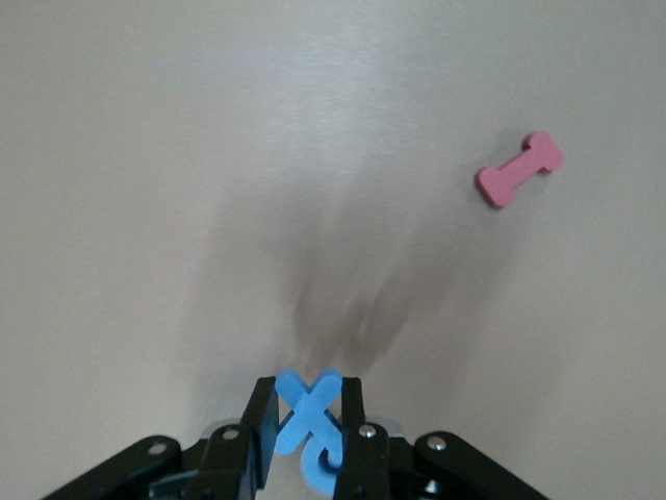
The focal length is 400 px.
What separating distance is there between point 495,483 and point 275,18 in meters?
0.17

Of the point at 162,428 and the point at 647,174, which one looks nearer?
the point at 647,174

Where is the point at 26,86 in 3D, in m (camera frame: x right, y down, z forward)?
(-0.125, -0.067, 0.162)

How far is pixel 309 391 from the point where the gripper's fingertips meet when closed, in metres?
0.01

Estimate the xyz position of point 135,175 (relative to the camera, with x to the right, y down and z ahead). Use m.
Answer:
(-0.083, -0.032, 0.166)

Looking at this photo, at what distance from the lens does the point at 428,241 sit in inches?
6.55

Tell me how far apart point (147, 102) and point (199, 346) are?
0.10 m

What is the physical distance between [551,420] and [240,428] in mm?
137

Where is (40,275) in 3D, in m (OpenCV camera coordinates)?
(-0.128, 0.010, 0.173)

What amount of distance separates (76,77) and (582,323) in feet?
0.76

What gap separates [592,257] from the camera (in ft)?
0.54

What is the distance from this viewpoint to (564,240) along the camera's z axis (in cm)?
16.5

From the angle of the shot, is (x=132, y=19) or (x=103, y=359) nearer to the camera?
(x=132, y=19)

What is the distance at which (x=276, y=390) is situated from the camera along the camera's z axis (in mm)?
151

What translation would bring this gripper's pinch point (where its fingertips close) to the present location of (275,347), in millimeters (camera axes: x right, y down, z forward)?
(-15, -18, 11)

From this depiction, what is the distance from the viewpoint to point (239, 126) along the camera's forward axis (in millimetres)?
162

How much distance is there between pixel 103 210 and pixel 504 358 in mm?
182

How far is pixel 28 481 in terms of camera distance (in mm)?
188

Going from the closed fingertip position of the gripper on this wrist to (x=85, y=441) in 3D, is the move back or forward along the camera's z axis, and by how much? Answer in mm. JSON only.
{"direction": "forward", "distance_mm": 20}

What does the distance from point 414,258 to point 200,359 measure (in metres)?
0.10

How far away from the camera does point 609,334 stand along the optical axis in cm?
17.0

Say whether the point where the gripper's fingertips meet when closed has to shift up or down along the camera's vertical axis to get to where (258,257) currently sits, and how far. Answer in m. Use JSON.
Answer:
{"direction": "up", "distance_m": 0.057}

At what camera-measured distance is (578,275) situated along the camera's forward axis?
16.6 cm

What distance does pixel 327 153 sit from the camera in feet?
0.53
